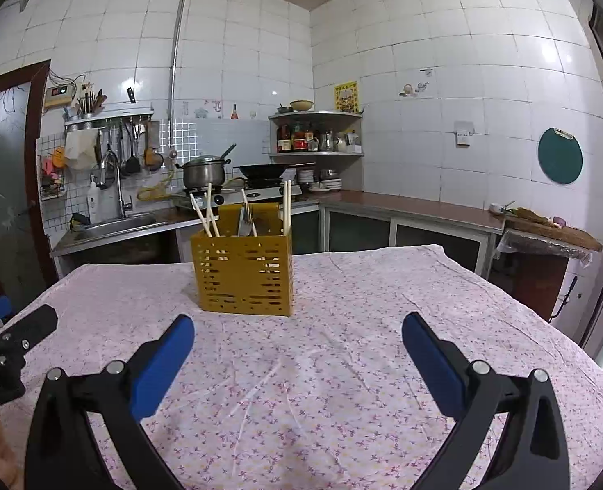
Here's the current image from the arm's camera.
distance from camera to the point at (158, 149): 132.2 cm
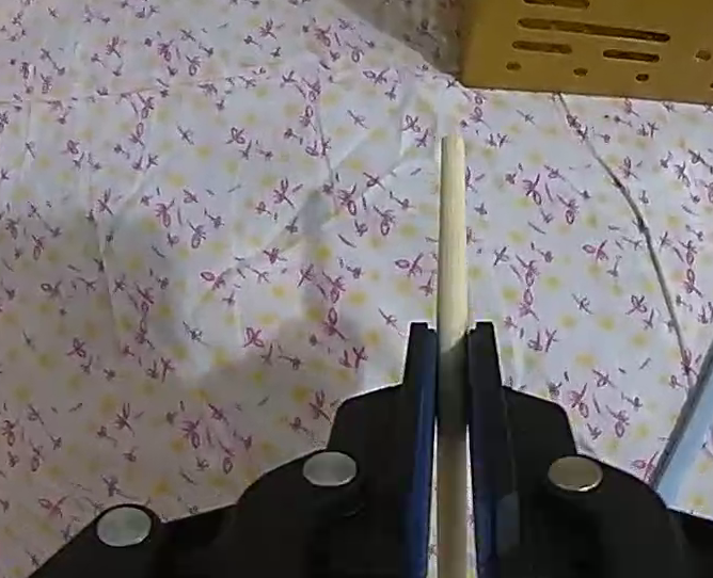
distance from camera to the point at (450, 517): 12.0 cm
